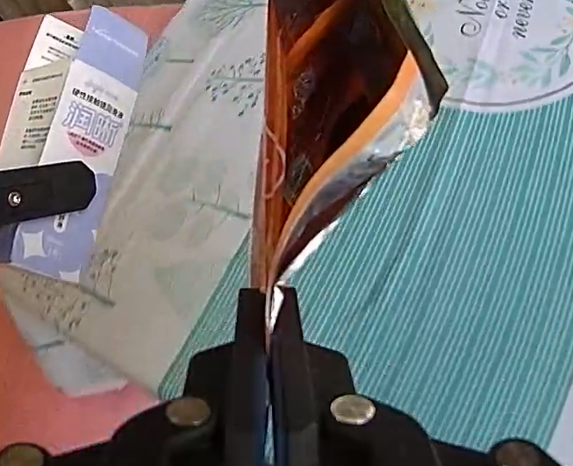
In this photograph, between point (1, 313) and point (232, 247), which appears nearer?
point (232, 247)

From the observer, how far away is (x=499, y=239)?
295 mm

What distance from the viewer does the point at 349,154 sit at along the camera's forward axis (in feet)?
0.34

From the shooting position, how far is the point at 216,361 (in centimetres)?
9.6

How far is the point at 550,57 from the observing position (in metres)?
0.34

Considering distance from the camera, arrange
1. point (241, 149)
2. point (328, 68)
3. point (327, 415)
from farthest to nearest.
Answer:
point (241, 149), point (328, 68), point (327, 415)

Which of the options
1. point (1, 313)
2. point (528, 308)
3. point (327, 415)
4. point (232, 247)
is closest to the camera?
point (327, 415)

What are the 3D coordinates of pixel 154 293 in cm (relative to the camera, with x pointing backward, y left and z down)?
(-37.7, 9.4, 4.5)

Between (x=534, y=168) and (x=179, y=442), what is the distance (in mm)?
294

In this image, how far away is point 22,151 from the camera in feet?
0.63

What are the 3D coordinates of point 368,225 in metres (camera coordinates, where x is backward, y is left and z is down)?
(-0.337, -0.051, -0.004)

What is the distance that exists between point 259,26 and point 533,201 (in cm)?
31.4

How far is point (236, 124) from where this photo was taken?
1.413ft

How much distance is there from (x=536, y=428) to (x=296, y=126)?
21.6 cm

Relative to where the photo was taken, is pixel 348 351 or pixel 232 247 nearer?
pixel 348 351

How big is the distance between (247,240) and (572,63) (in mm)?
262

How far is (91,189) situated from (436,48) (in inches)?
11.71

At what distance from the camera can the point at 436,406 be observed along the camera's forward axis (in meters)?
0.27

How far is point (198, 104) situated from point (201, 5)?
16.4 centimetres

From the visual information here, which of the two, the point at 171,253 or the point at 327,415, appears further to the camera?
the point at 171,253

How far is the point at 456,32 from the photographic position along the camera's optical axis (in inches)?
15.14

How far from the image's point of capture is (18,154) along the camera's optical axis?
0.19m

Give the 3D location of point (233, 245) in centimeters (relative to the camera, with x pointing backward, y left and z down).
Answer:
(-37.1, 3.6, 0.9)
